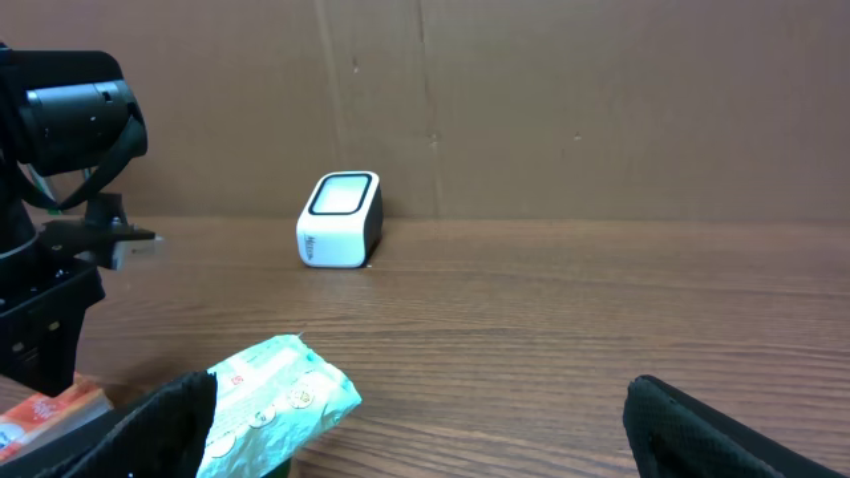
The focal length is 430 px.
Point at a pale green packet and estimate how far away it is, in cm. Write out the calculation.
Location: (287, 396)
Opposite edges: (225, 360), (292, 453)
Apparent span = sqrt((292 - 225)**2 + (453 - 360)**2) = 115 px
Real span ~ 6.2 cm
Distance = focal length * real span / apparent span = 430 * 6.2 / 115 = 23.2 cm
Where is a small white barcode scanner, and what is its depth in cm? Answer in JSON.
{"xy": [340, 221], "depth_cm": 52.1}
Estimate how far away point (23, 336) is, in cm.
25.4
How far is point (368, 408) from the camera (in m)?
0.33
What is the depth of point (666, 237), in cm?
52.7
